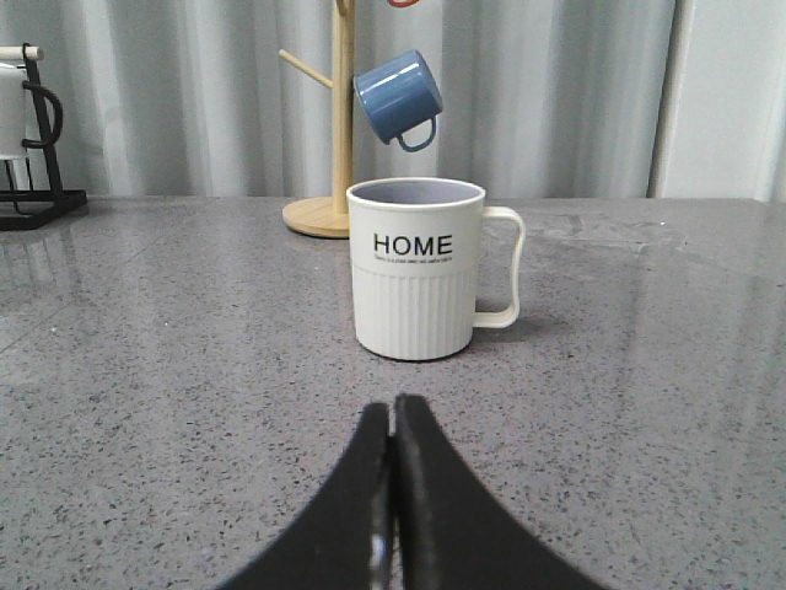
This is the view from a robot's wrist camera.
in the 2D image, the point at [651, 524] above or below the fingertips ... below
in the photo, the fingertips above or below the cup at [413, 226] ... below
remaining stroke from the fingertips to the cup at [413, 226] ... 21.9 centimetres
